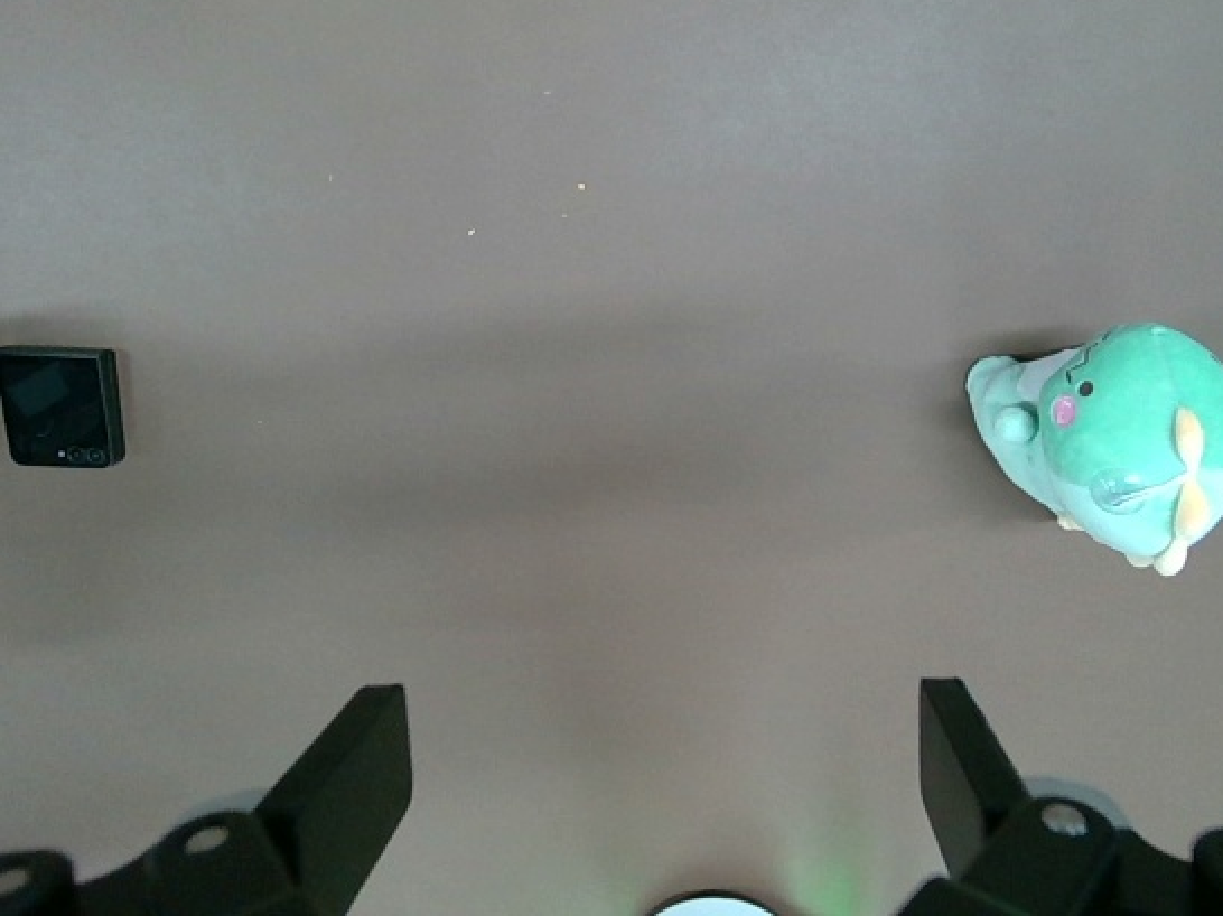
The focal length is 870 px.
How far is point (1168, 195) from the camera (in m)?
0.569
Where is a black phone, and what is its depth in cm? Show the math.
Position in the image: (57, 390)
Endpoints: (62, 348), (62, 466)
Span in pixels = 466 - 348 = 118 px
Real span ≈ 8.5 cm
Depth = focal length * real span / span in pixels = 870 * 8.5 / 118 = 62.7 cm
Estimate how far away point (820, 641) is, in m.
0.643
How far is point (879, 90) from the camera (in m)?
0.556
